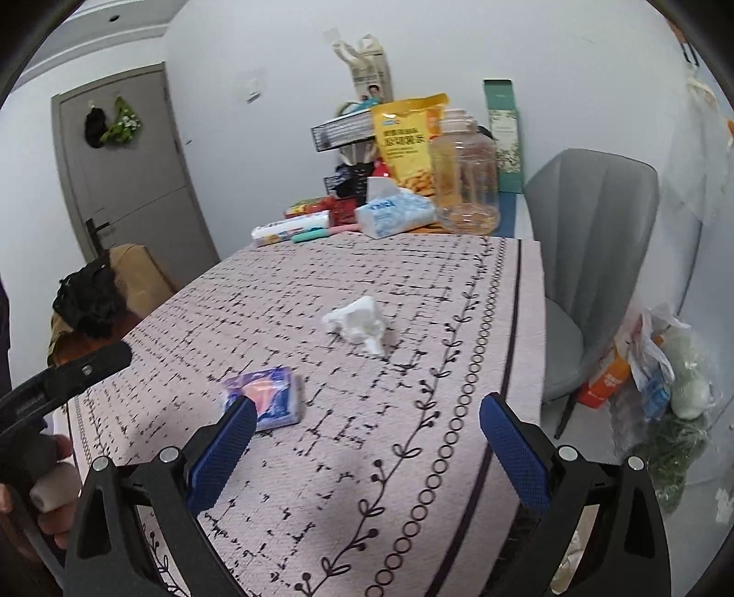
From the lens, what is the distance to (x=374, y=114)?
0.57m

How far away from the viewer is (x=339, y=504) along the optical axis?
153 millimetres

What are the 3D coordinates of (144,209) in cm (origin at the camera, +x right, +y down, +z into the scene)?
(-138.4, -65.9, 125.2)

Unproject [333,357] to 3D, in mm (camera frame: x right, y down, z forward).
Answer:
(-33, 41, 274)

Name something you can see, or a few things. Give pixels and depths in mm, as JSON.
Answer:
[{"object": "pack", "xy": [271, 397], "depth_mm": 218}, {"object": "grey chair", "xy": [592, 238], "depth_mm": 527}]

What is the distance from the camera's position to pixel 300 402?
23.3 centimetres

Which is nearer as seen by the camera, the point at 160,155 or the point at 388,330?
the point at 388,330

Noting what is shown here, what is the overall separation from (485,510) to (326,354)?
204 mm

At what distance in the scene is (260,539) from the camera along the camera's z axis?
0.13 m

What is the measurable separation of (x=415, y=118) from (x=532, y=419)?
65.0cm

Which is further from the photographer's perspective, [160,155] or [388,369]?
[160,155]

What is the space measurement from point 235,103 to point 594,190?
1.54 m

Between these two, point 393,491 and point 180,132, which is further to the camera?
point 180,132

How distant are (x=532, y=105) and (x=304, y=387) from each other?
0.94 m

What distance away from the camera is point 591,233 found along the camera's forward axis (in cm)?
53.2

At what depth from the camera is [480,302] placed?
0.983 feet

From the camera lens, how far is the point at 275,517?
147 millimetres

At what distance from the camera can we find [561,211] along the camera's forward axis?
2.020ft
